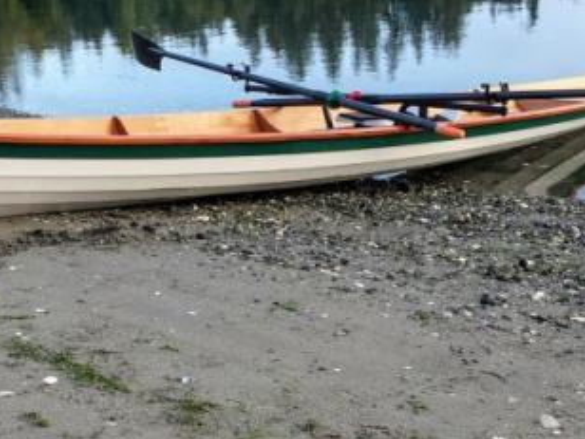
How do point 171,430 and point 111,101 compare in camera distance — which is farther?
point 111,101

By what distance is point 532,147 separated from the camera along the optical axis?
643 inches

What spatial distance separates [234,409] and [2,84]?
19.4 meters

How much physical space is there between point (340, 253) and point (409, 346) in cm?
258

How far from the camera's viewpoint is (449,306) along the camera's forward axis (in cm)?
875

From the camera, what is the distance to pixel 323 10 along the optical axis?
33.3 meters

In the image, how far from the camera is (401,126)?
13.2 m

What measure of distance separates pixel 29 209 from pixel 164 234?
5.06ft

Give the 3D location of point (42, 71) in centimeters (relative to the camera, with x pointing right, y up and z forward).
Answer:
(-613, 364, 2652)

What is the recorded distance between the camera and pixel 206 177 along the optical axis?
11872 mm

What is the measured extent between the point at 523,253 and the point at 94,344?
15.7 ft

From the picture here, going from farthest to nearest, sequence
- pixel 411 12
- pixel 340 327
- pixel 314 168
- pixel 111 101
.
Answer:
pixel 411 12
pixel 111 101
pixel 314 168
pixel 340 327

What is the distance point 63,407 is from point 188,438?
0.83 m

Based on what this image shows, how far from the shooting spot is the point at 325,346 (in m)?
7.77

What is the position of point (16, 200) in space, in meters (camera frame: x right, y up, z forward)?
(-2.79, 0.19, 10.90)

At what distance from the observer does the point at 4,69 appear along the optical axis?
1048 inches

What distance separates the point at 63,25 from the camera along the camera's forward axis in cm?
3520

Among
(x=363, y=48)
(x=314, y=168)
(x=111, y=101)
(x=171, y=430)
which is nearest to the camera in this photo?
(x=171, y=430)

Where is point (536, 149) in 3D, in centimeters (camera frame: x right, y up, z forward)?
(359, 103, 1631)

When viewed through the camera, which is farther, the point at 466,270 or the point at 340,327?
the point at 466,270

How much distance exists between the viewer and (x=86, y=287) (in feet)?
29.2

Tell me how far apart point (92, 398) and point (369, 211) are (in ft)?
20.9

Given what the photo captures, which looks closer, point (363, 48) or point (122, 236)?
point (122, 236)
